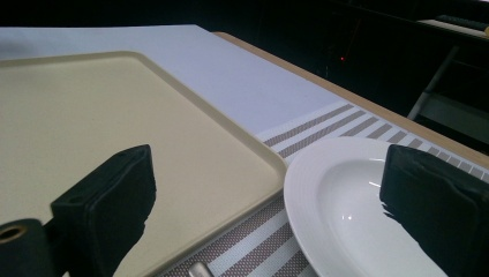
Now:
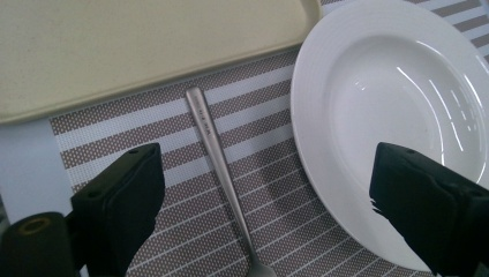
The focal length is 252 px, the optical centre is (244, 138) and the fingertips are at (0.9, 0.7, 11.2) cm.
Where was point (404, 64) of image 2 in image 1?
[372, 177]
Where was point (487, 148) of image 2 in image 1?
out of view
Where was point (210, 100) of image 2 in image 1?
[216, 272]
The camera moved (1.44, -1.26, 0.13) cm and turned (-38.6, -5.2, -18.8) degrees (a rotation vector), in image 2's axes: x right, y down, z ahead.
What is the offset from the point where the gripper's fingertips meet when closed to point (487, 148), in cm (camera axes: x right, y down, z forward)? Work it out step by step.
In image 1: out of view, so can't triangulate
Depth by eye ≈ 20.7 cm
Right of the camera ≈ 20.2 cm
Down from the camera ≈ 0.8 cm
Offset = (right, down, depth) - fingertips = (20.2, 0.8, 20.7) - (0.9, 0.7, 11.2) = (19.3, 0.1, 9.5) cm
Between the fingers? no
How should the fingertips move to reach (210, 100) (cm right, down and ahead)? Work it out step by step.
In image 1: (216, 272)
Lens distortion: small
Corrected for the turn = (216, 272) rotated by (38.6, 5.2, 18.8) degrees = (230, 83)
Disparity in x = 230 - 210 = 20 px
Pixels from centre = 230 - 244 = -14 px
Depth = (focal length · move right - pixels from centre · move ahead) / disparity = (252 · 1.44 - (-14) · 0.13) / 20 = (362.88 - (-1.82)) / 20 = 364.7 / 20 = 18.2 cm
Right of the camera = (x - centre x) · depth / focal length = (210 - 244) · 18.2 / 252 = -2.5 cm
Down from the camera = (y - centre y) · depth / focal length = (100 - 138) · 18.2 / 252 = -2.7 cm
Offset = (right, down, depth) - fingertips = (-2.5, -2.7, 18.2) - (0.9, 0.7, 11.2) = (-3.4, -3.4, 7.0) cm
Between the fingers? no
